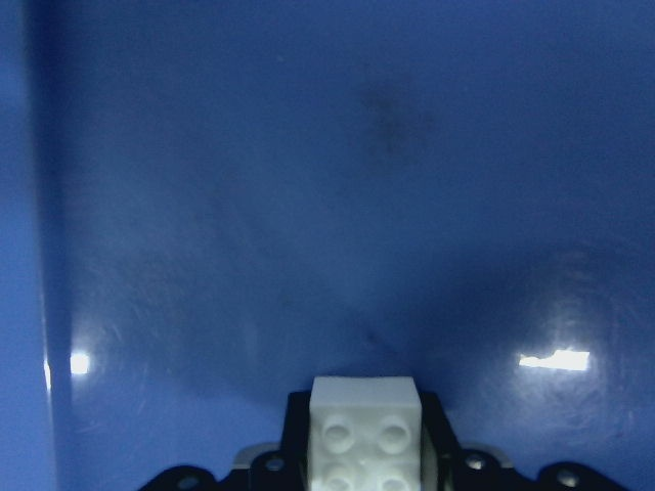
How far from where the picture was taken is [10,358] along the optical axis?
0.485ft

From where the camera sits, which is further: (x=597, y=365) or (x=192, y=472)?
(x=597, y=365)

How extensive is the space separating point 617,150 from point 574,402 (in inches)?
3.06

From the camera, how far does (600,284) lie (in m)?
0.143

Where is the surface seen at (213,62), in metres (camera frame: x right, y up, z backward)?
(-0.035, 0.055, -0.140)

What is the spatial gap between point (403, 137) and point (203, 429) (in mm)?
113

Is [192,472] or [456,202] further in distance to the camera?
[456,202]

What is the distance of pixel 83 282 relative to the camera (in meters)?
0.152

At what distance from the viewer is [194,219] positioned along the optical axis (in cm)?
14.7

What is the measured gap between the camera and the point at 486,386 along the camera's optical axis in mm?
149

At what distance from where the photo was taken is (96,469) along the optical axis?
0.525 feet

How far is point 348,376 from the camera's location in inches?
5.94

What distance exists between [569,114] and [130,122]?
0.427 ft

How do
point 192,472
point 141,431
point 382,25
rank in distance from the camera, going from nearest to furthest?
point 192,472 < point 382,25 < point 141,431

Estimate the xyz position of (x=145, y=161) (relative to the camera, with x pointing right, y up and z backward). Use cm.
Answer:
(-5.6, 2.7, -14.5)

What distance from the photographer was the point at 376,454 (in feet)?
0.431

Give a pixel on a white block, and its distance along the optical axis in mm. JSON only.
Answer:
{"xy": [365, 430], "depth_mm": 131}

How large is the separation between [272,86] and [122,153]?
0.051 metres
